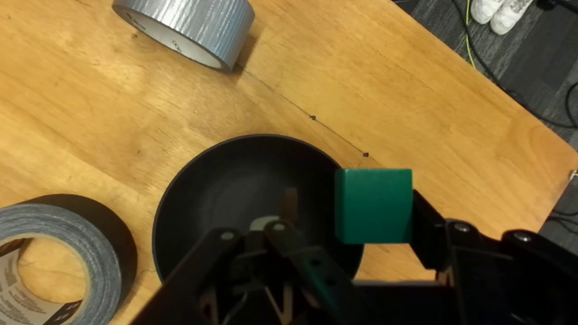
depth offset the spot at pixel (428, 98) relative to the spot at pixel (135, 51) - 4.8 cm
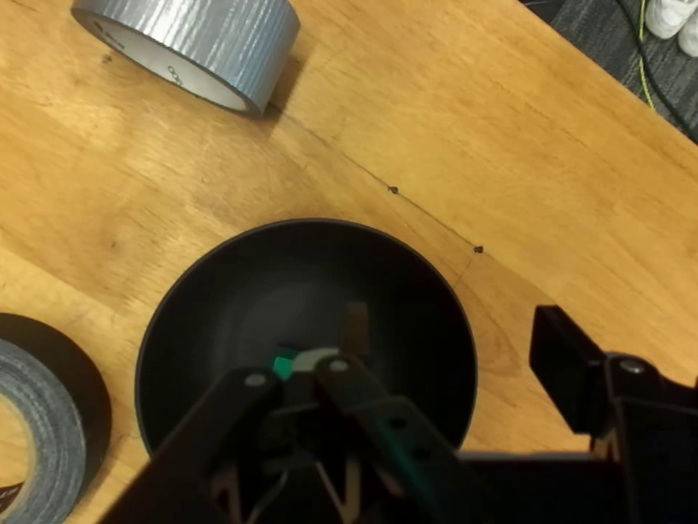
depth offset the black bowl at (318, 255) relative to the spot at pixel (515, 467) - 21.2 cm
